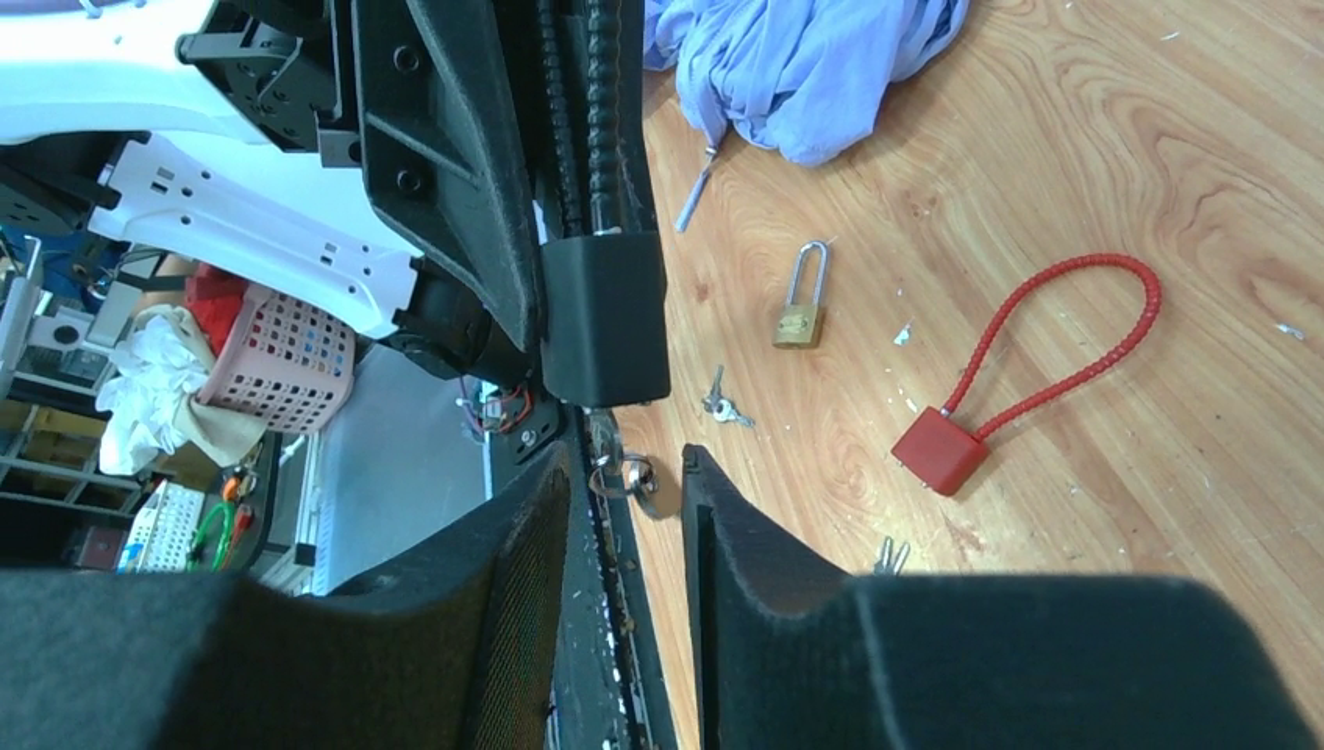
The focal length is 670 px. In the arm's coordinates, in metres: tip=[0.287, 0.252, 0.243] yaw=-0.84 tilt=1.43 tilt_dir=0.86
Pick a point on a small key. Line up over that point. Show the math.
Small key: pixel (728, 414)
Going straight down, the gripper lands at: (990, 604)
Offset right in the image ≈ -0.137 m
Offset up in the image ≈ 0.138 m
Image right, in the arm's axes = (cos(yaw), sin(yaw)) = (cos(-0.84), sin(-0.84)) = (0.667, -0.745)
Image up, in the arm's axes = (-sin(yaw), cos(yaw)) = (0.745, 0.667)
Move = offset right · image right + offset up · image up = -0.137 · (0.667, -0.745) + 0.138 · (0.745, 0.667) = (0.011, 0.194) m
New position = tip + move = (0.287, 0.252) + (0.011, 0.194) = (0.298, 0.446) m
Distance to move = √(0.011² + 0.194²) = 0.194 m
Lined up to begin with (within 0.02 m)? 0.194 ≥ 0.02, so no
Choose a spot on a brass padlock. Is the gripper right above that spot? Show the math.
Brass padlock: pixel (801, 316)
Going straight down, the gripper lands at: (990, 604)
Offset right in the image ≈ -0.069 m
Offset up in the image ≈ 0.180 m
Image right, in the arm's axes = (cos(yaw), sin(yaw)) = (cos(-0.84), sin(-0.84)) = (0.667, -0.745)
Image up, in the arm's axes = (-sin(yaw), cos(yaw)) = (0.745, 0.667)
Move = offset right · image right + offset up · image up = -0.069 · (0.667, -0.745) + 0.180 · (0.745, 0.667) = (0.088, 0.171) m
New position = tip + move = (0.287, 0.252) + (0.088, 0.171) = (0.375, 0.423) m
Distance to move = √(0.088² + 0.171²) = 0.192 m
Lined up (within 0.02 m)? 0.192 ≥ 0.02, so no
